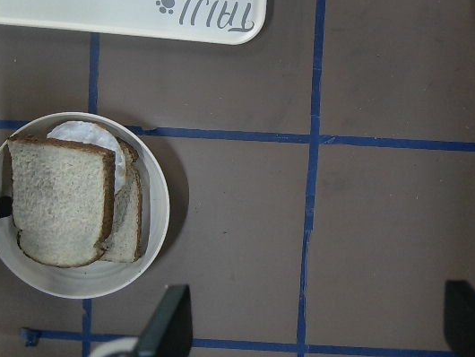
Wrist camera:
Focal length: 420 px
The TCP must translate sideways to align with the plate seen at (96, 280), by 22.1 cm left.
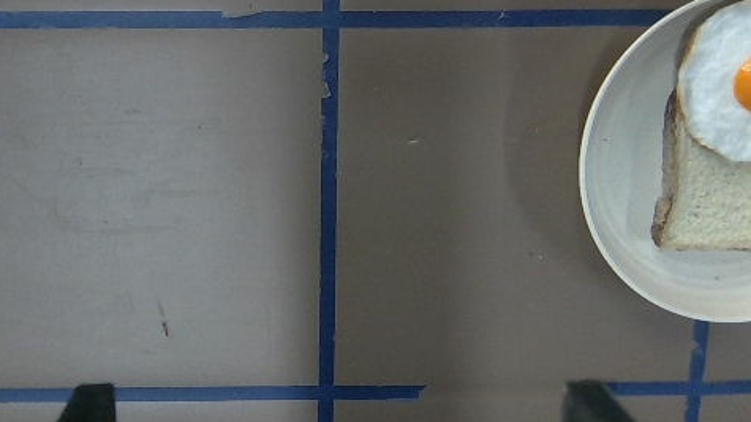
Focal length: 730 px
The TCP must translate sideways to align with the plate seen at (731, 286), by 26.8 cm right.
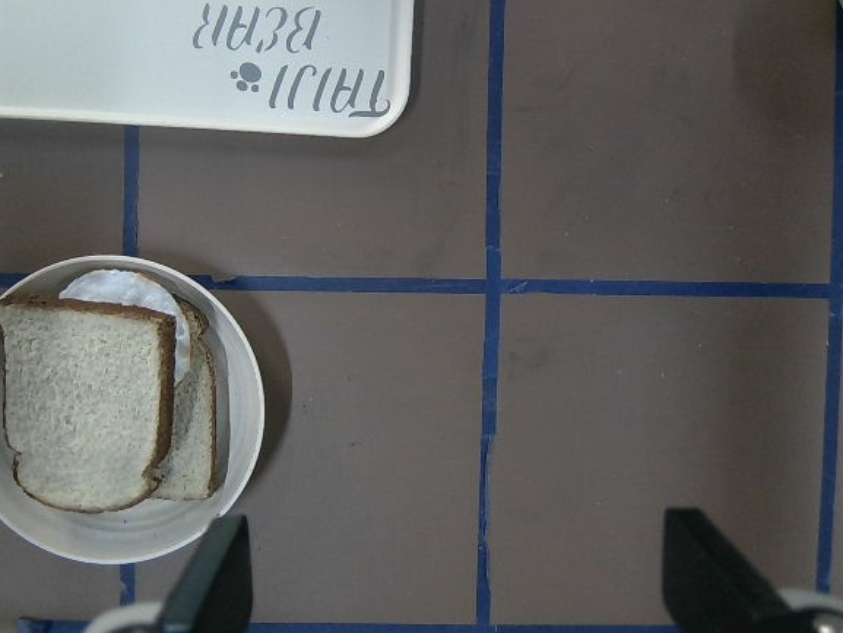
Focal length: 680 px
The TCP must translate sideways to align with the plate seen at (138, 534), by 19.1 cm left.
